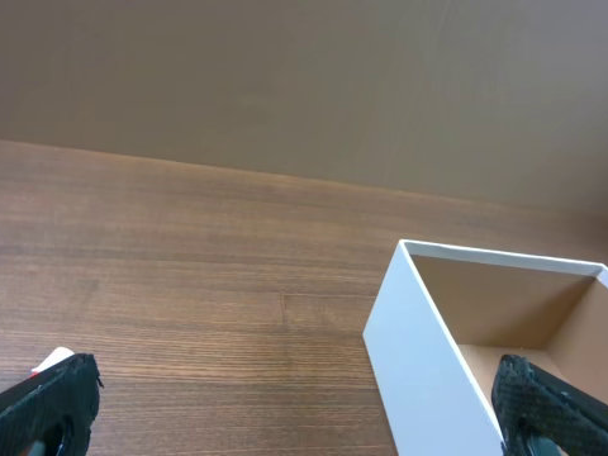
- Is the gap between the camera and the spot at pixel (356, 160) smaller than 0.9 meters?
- Yes
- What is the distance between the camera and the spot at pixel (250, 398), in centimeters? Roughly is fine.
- About 29 centimeters
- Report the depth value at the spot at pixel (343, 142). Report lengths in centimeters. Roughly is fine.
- About 61 centimeters
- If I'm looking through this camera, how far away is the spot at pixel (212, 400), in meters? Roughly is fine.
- About 0.28 meters
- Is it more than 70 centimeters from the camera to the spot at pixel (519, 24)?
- No
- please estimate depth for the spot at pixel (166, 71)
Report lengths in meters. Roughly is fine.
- About 0.53 meters
